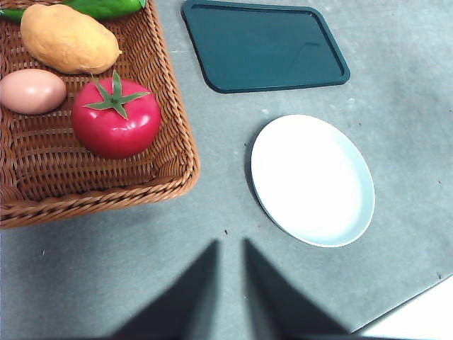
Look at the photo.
the plate how wide
(A) 8 inches (B) 16 inches
Answer: (A)
At what distance from the camera does the glossy red tomato appear?
(A) 41 inches (B) 22 inches (C) 6 inches (D) 11 inches
Answer: (D)
The tray or the brown woven basket: which one is farther away from the camera?
(A) the brown woven basket (B) the tray
Answer: (B)
From this vantage point, how far off is the tan potato?
(A) 21 inches (B) 8 inches (C) 33 inches (D) 13 inches
Answer: (D)
